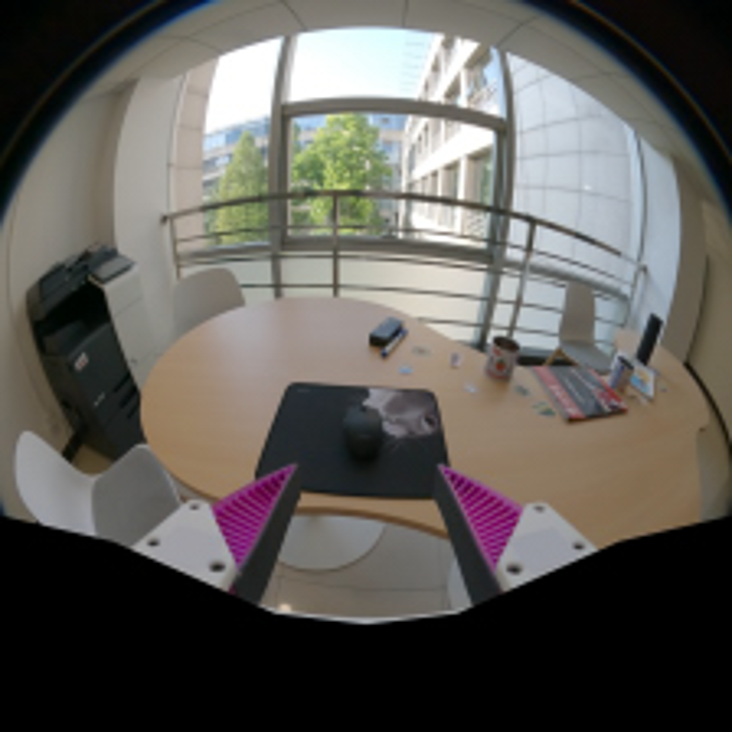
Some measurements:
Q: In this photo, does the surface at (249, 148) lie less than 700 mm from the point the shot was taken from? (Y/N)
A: N.
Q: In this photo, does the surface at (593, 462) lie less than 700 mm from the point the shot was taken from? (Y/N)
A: Y.
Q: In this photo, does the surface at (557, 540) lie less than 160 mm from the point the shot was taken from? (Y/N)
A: Y.
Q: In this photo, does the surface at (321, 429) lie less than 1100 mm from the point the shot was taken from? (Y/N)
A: Y.
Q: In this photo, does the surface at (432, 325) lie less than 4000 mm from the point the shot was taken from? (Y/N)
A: Y.
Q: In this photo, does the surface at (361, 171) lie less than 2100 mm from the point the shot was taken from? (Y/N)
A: Y.
